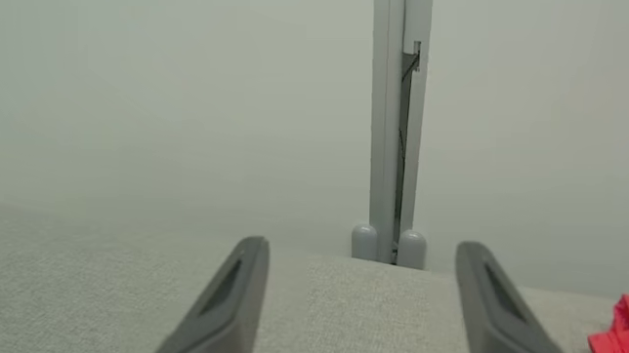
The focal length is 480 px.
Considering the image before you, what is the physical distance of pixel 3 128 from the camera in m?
0.889

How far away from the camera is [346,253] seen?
2.392 feet

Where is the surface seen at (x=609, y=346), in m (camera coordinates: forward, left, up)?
(0.264, -0.180, -0.103)

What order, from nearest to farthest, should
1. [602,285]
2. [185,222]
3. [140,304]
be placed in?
[140,304], [602,285], [185,222]

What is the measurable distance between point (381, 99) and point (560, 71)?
8.39 inches

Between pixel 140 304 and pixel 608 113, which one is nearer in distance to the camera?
pixel 140 304

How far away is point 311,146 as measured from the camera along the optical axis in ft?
2.231

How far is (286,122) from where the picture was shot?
679 millimetres

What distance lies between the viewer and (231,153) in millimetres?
733

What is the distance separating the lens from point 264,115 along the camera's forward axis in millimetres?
687

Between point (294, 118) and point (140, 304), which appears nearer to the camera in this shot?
point (140, 304)

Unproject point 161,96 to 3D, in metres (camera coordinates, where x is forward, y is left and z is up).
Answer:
(0.737, 0.221, 0.115)

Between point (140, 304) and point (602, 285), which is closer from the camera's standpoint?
point (140, 304)

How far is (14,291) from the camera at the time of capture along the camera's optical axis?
0.369 meters

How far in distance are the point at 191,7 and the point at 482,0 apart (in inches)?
14.50

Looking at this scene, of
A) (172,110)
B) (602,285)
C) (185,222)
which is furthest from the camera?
(185,222)

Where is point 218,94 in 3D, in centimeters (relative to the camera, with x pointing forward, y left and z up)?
(70.0, 13.3, 11.4)

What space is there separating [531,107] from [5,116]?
84.5 centimetres

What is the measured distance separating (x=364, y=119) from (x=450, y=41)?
145 mm

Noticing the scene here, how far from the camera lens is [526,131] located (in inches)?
22.21

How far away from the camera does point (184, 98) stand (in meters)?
0.725

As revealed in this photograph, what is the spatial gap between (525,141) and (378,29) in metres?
0.224

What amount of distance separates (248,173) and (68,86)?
315 mm
